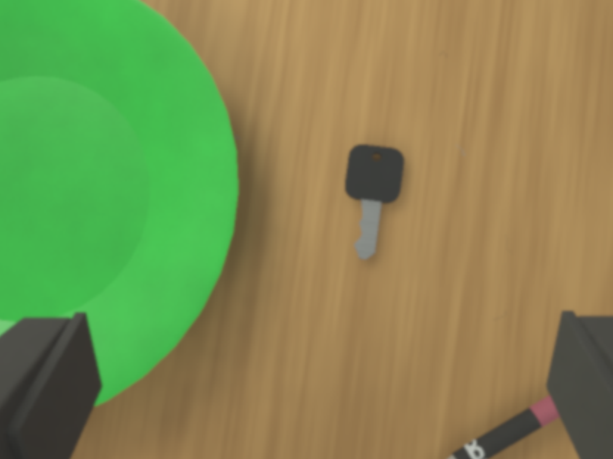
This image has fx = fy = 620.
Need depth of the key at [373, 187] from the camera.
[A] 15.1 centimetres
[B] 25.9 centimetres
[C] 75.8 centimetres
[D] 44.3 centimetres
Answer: [B]
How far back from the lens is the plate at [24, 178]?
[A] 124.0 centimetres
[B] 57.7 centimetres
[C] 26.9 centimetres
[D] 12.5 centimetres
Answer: [C]
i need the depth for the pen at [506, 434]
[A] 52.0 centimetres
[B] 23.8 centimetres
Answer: [B]
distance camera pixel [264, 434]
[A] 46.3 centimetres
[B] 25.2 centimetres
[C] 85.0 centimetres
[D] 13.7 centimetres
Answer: [B]
